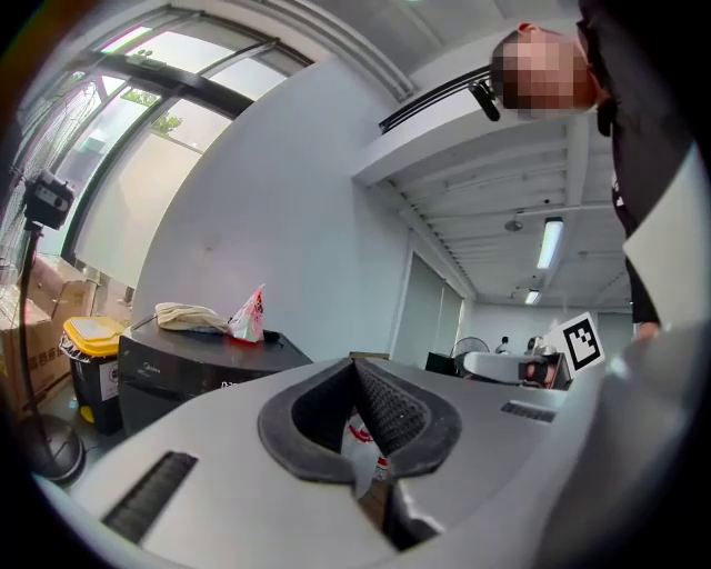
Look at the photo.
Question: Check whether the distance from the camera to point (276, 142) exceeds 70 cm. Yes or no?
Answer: yes

